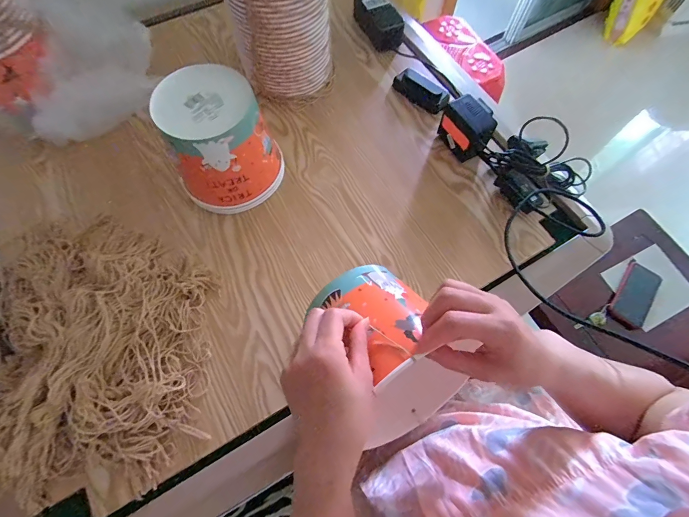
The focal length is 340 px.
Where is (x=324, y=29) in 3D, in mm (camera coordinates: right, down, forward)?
(-34, -387, 568)

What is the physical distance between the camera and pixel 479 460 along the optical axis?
35.5cm

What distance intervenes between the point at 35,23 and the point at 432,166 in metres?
0.640

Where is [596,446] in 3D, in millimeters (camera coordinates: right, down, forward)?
(213, 158, 283)

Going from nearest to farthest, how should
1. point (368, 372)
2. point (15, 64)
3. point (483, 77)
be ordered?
point (368, 372), point (15, 64), point (483, 77)

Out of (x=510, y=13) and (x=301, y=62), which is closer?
(x=301, y=62)

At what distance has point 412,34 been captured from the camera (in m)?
0.720

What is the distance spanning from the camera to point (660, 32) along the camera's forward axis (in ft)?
5.703

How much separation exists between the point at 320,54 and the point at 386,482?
0.667 m

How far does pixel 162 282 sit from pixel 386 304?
12.59 inches

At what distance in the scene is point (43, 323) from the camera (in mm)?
402

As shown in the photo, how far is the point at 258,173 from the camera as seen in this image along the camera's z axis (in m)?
0.498

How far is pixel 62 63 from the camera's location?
0.542m

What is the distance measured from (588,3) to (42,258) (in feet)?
8.627

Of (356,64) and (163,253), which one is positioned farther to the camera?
(356,64)

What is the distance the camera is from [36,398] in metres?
0.374

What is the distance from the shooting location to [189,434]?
1.356 feet

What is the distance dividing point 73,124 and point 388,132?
1.750 ft

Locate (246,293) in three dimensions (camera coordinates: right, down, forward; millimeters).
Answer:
(-142, 51, 485)

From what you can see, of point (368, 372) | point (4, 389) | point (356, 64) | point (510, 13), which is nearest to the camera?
point (368, 372)

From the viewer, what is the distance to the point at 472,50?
3.059ft

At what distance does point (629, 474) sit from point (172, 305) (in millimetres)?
492

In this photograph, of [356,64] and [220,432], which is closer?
[220,432]
